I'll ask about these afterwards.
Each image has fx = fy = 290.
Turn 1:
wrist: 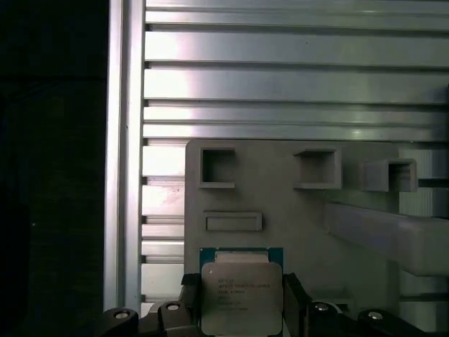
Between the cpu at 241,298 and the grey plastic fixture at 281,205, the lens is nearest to the cpu.
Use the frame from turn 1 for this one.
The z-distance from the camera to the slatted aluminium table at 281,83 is 296 mm.
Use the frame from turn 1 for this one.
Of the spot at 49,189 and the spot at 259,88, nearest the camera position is the spot at 259,88.
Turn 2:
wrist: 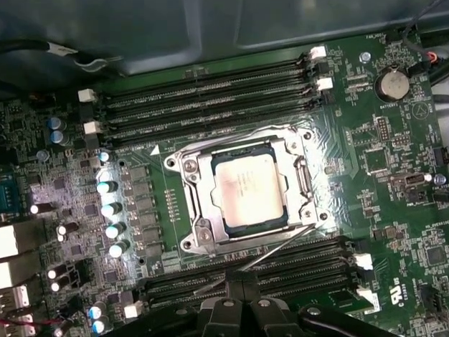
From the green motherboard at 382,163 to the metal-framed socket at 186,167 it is 136 mm.
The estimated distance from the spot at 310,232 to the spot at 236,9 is 143 mm.
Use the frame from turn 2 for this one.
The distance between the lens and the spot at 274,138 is 190 mm.
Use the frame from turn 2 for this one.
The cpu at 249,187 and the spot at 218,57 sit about 90 mm from each other.
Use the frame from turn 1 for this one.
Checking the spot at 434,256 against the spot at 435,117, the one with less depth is the spot at 434,256.
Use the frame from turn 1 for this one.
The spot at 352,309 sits 257 mm from the camera.
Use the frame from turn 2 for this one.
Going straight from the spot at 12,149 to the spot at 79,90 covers 58 mm.
